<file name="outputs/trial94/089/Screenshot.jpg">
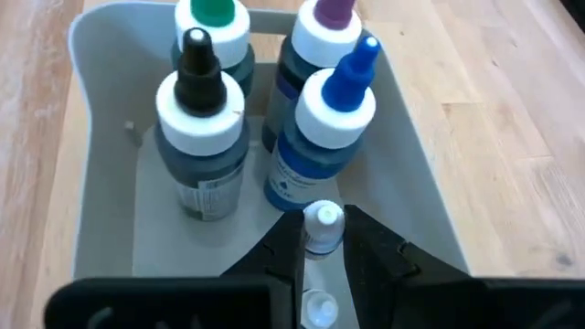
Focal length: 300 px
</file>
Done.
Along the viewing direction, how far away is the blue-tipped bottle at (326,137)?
approx. 10.7 centimeters
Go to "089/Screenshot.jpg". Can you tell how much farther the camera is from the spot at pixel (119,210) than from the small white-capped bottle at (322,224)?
approx. 5.1 centimeters
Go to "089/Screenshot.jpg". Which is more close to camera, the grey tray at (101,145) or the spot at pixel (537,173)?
the grey tray at (101,145)
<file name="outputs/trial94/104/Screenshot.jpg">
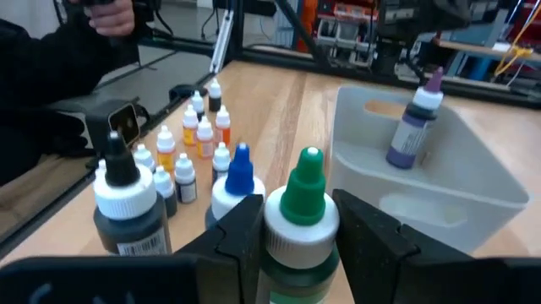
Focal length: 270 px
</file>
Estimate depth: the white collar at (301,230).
approx. 8.7 centimeters
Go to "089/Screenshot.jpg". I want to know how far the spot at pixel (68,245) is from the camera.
approx. 15.3 centimeters
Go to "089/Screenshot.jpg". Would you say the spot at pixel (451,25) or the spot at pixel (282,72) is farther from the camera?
the spot at pixel (451,25)
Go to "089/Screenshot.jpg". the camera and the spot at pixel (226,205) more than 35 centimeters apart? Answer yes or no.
no
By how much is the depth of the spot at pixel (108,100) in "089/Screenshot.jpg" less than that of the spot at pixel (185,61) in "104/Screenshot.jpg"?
308.4 centimeters
